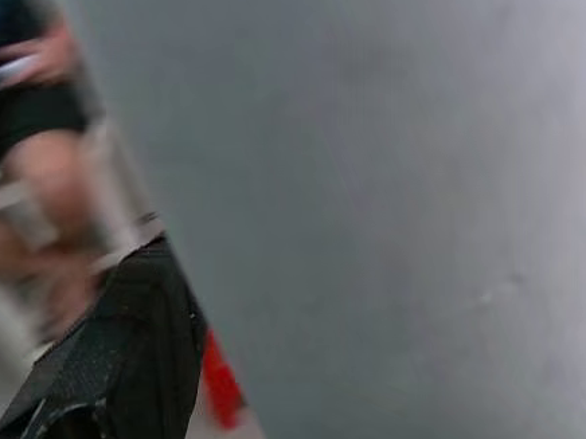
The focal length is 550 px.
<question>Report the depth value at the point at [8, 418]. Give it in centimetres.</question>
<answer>about 6.3cm</answer>
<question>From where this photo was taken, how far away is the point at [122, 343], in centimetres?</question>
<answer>about 6.8cm</answer>
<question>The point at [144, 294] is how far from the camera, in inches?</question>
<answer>about 2.9in</answer>
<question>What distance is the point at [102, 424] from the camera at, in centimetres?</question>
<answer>about 6.3cm</answer>
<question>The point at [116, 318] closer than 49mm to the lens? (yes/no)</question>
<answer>no</answer>
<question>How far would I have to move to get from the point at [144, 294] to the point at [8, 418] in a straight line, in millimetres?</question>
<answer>about 20mm</answer>
